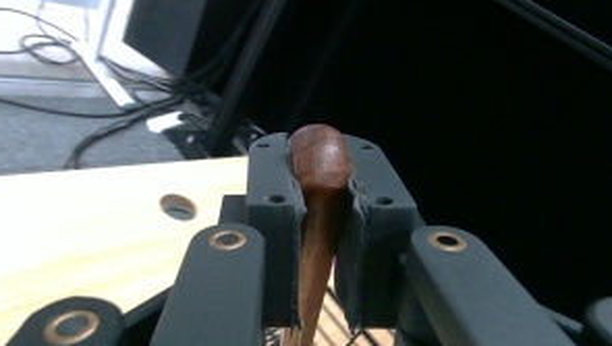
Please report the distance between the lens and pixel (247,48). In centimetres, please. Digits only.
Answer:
170.2
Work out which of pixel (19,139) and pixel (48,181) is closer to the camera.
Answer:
pixel (48,181)
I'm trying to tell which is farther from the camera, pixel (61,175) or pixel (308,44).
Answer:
pixel (308,44)
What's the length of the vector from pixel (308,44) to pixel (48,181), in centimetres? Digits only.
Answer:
128.7
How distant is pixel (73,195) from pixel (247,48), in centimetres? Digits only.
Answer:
130.5
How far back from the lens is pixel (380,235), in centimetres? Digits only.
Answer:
8.5
